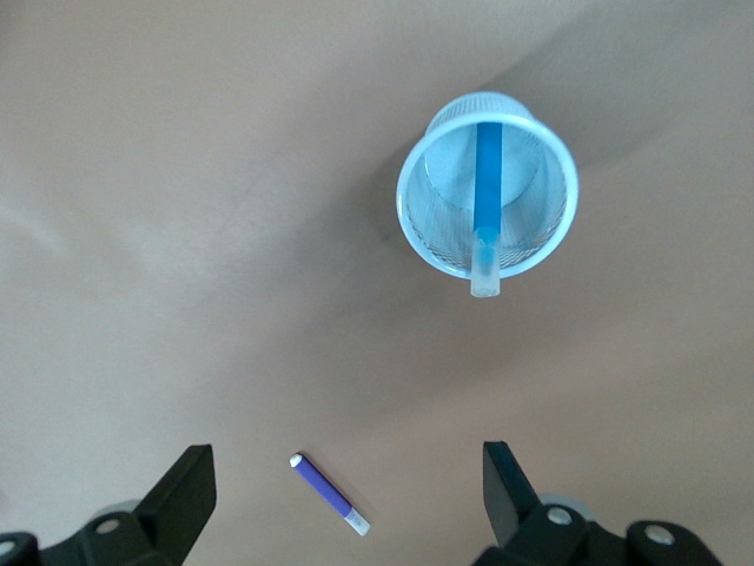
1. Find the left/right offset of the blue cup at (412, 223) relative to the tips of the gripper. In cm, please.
Right 3.0 cm
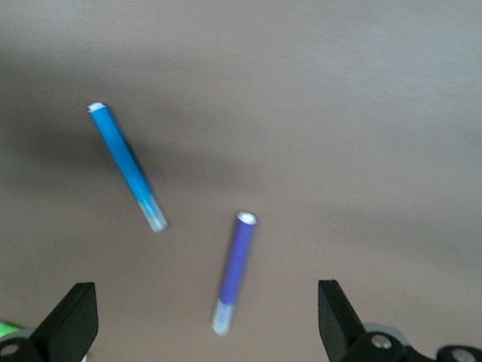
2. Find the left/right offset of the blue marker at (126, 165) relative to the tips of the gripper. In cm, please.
Left 8.5 cm
